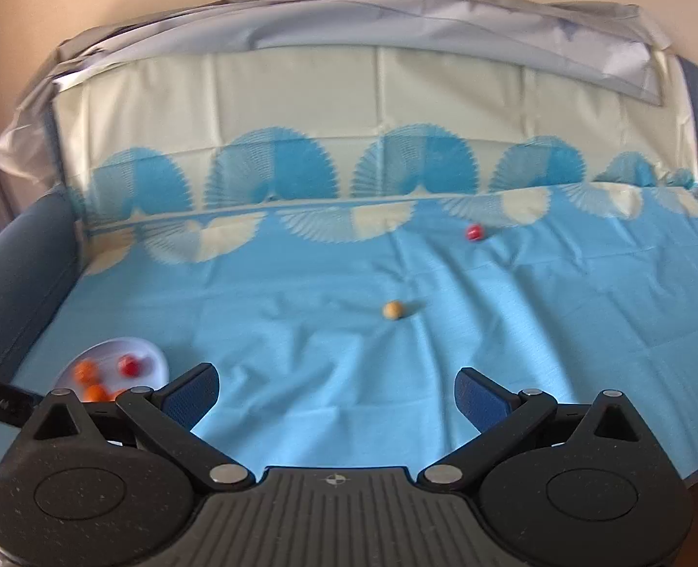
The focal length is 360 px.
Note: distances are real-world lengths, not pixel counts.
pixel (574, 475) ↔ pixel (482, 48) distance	0.758 metres.
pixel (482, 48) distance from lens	0.577 metres.
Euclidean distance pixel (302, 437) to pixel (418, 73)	0.645 metres.
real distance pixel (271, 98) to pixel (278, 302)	0.392 metres.
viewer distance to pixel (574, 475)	0.050 metres.
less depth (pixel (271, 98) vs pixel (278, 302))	Pixel (278, 302).
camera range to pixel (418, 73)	0.611 metres.
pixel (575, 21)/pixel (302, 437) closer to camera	Pixel (302, 437).
